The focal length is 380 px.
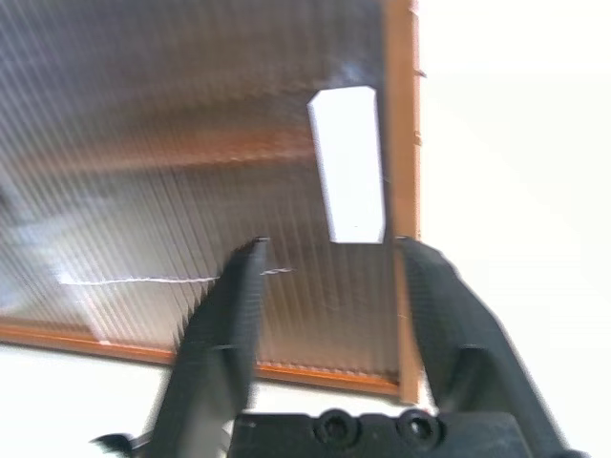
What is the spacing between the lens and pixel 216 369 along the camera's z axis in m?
0.070

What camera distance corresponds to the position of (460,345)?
7.1 centimetres

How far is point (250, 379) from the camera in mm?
79

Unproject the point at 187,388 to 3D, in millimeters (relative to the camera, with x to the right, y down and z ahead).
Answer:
(-20, 28, 65)

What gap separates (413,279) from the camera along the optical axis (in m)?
0.094

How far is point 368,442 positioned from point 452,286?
44mm

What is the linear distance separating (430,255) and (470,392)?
1.38 inches

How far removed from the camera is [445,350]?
0.074 metres

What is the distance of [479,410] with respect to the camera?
0.232ft

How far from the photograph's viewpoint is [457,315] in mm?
78

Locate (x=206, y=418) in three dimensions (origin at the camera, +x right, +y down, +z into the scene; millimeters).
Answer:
(-16, 33, 65)

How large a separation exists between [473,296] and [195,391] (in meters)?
0.063

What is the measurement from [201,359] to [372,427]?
33 mm

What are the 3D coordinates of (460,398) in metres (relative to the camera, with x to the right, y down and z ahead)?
(0.032, 0.034, 0.074)

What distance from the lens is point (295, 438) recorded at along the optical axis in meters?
0.056

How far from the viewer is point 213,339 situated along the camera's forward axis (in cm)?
7.4

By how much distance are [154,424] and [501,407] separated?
0.196ft

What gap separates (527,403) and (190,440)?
0.056 meters
